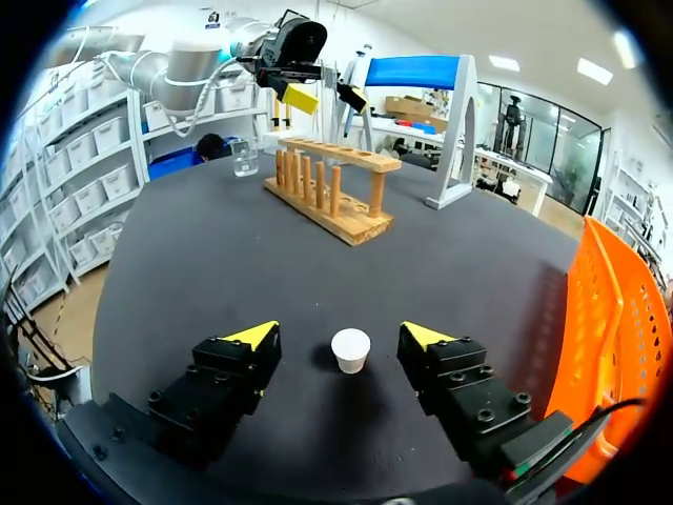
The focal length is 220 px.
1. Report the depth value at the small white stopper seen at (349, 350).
Roughly 11 centimeters.
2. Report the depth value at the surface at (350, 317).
Roughly 16 centimeters.
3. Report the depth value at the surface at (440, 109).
Roughly 391 centimeters.
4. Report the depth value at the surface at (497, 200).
Roughly 39 centimeters.
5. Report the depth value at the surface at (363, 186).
Roughly 39 centimeters.
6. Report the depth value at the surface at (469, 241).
Roughly 25 centimeters.
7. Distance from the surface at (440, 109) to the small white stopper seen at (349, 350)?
Roughly 536 centimeters.
